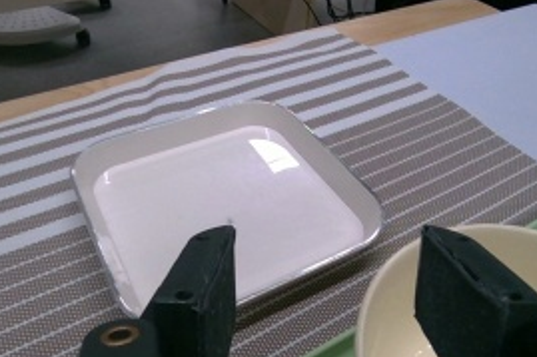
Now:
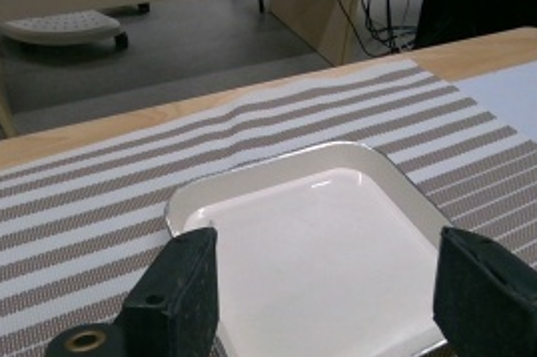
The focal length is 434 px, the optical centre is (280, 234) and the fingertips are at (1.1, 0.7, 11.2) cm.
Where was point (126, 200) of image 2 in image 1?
[42, 164]
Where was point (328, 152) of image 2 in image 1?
[237, 111]
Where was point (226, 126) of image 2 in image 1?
[145, 95]
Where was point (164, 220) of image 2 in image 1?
[73, 180]
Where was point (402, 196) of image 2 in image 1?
[307, 149]
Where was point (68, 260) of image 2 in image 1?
out of view
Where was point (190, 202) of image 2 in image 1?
[98, 162]
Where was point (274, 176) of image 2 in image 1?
[182, 136]
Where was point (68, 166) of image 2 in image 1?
out of view
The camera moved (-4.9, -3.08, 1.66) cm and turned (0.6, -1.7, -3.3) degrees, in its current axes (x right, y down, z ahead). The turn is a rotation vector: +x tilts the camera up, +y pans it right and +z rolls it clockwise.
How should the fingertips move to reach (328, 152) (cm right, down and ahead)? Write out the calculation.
Same point in image 1: (237, 111)
Lens distortion: small
Without the rotation = (237, 111) rotated by (-0.6, 1.7, 3.3) degrees = (257, 114)
Disparity in x = 257 - 328 = -71 px
Pixels from centre = 257 - 280 = -23 px
Depth = (focal length * move right - pixels from centre * move ahead) / disparity = (434 * (-4.9) - (-23) * 1.66) / (-71) = (-2126.6 - (-38.18)) / (-71) = -2088.42 / (-71) = 29.4 cm
Right of the camera = (x - centre x) * depth / focal length = (328 - 280) * 29.4 / 434 = 3.3 cm
Down from the camera = (y - centre y) * depth / focal length = (152 - 234) * 29.4 / 434 = -5.6 cm
From the fingertips = (right, down, depth) - fingertips = (3.3, -5.6, 29.4) - (1.1, 0.7, 11.2) = (2.2, -6.3, 18.2) cm
Between the fingers? no
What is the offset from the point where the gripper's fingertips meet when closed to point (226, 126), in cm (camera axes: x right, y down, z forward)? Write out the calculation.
Same point in image 1: (145, 95)
Lens distortion: small
Without the rotation = (145, 95) rotated by (-0.6, 1.7, 3.3) degrees = (167, 94)
Disparity in x = 167 - 226 = -59 px
Pixels from centre = 167 - 280 = -113 px
Depth = (focal length * move right - pixels from centre * move ahead) / disparity = (434 * (-4.9) - (-113) * 1.66) / (-59) = (-2126.6 - (-187.58)) / (-59) = -1939.02 / (-59) = 32.9 cm
Right of the camera = (x - centre x) * depth / focal length = (226 - 280) * 32.9 / 434 = -4.1 cm
Down from the camera = (y - centre y) * depth / focal length = (126 - 234) * 32.9 / 434 = -8.2 cm
From the fingertips = (right, down, depth) - fingertips = (-4.1, -8.2, 32.9) - (1.1, 0.7, 11.2) = (-5.2, -8.9, 21.7) cm
Between the fingers? no
